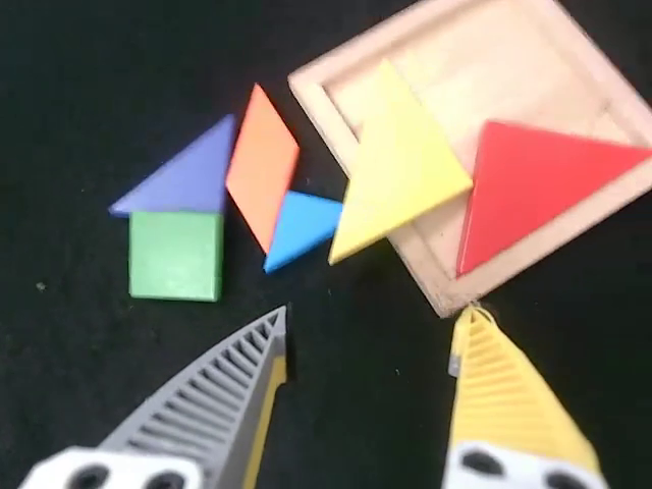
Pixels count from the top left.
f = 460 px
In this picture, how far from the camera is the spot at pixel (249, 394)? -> Somewhere near 9.3 cm.
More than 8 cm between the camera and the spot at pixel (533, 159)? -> yep
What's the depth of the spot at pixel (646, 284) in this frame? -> It's about 17.6 cm away.
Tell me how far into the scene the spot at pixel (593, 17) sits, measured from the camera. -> It's roughly 19.5 cm from the lens.
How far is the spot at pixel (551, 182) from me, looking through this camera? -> 18.0 cm from the camera.
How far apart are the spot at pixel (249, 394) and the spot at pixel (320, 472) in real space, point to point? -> Somewhere around 9.8 cm.
